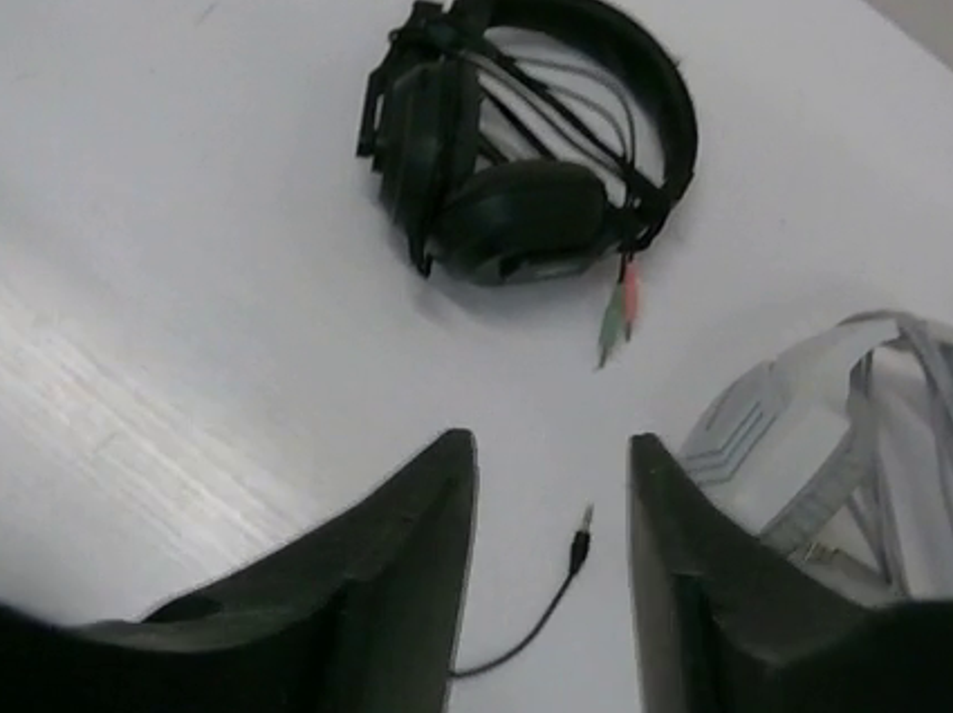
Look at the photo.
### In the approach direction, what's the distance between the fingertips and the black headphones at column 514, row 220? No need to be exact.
8 inches

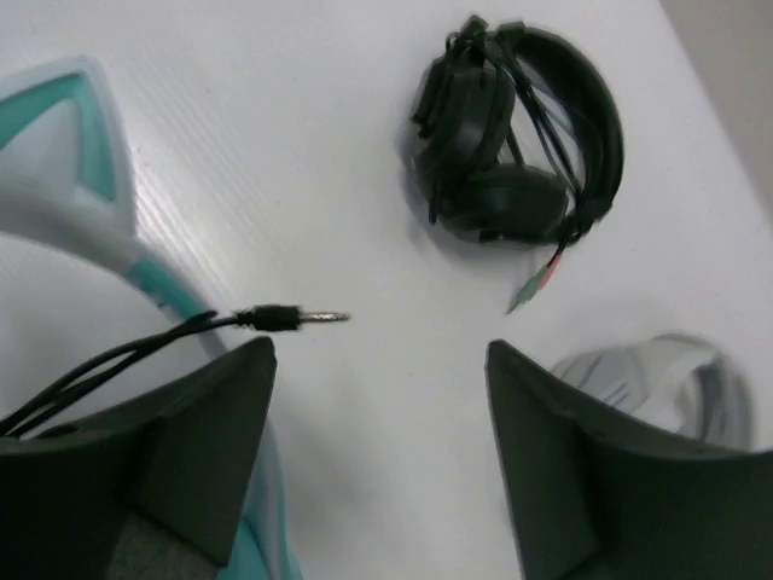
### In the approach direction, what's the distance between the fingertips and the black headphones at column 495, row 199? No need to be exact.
6 inches

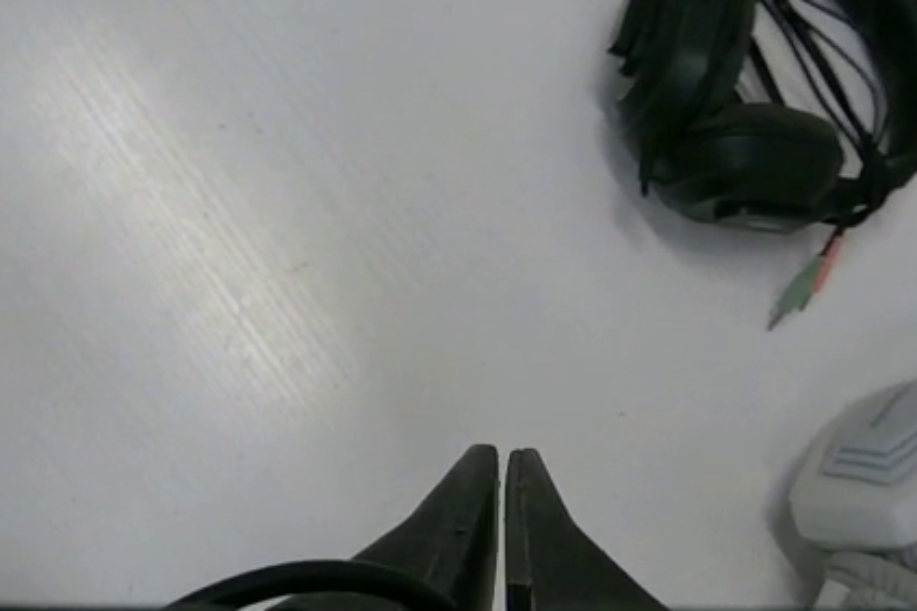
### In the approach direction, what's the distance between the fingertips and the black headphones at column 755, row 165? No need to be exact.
9 inches

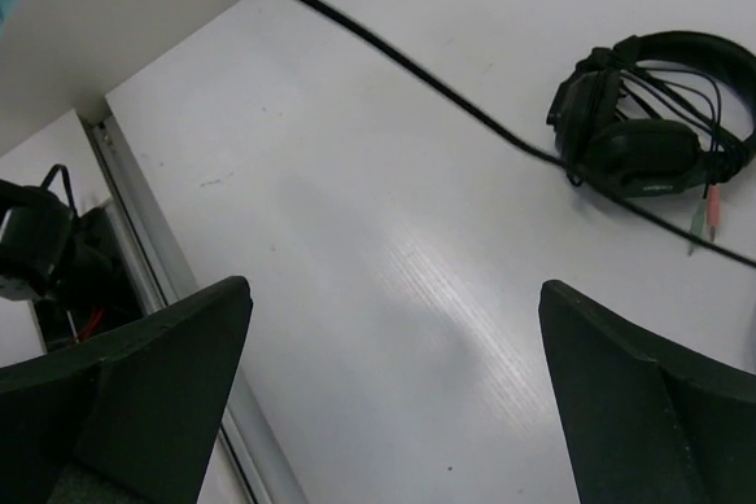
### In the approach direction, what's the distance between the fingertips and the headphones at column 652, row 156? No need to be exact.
8 inches

